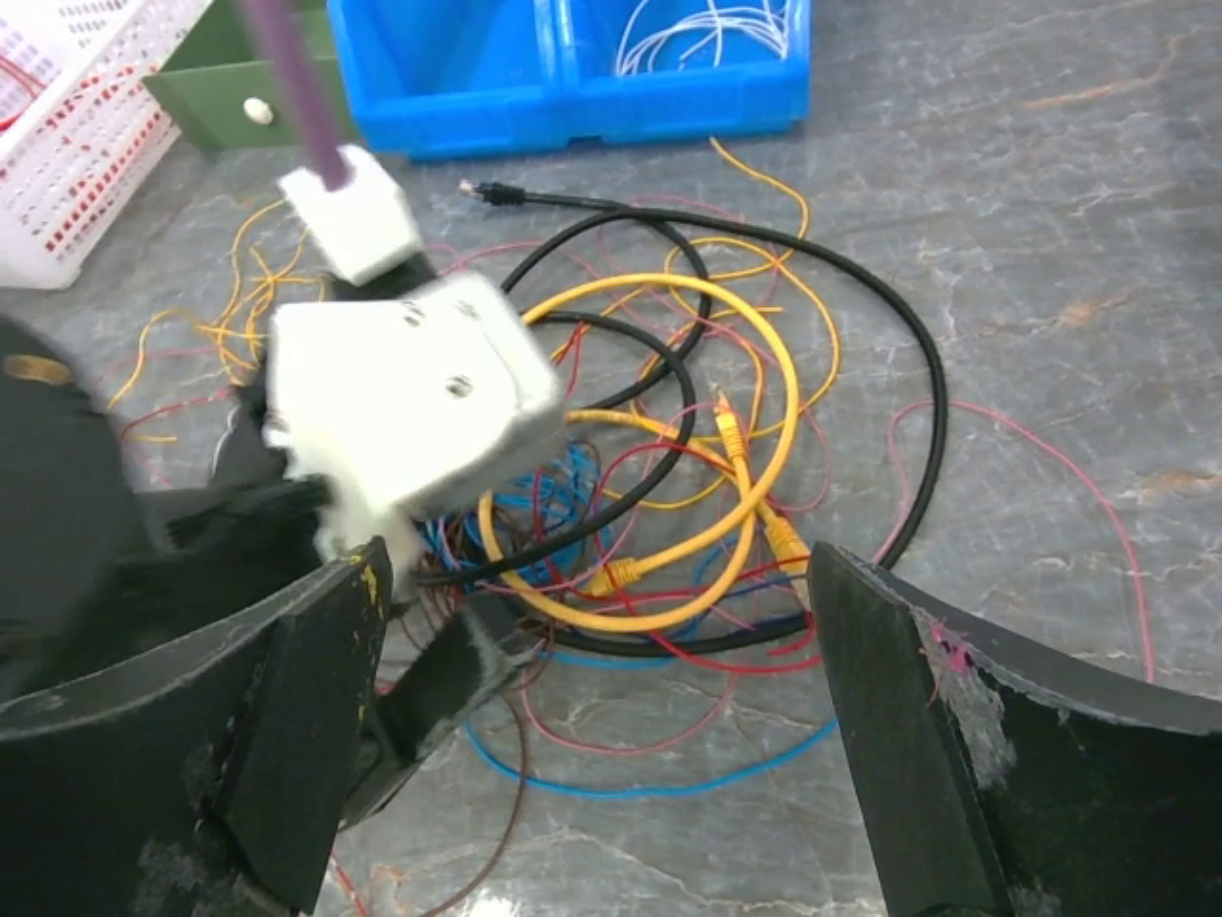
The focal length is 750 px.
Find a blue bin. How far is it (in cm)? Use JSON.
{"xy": [447, 77], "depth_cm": 59.7}
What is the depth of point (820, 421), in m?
0.378
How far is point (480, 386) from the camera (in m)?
0.149
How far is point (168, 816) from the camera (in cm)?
7.5
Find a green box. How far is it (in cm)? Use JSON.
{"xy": [214, 71], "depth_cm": 55.6}
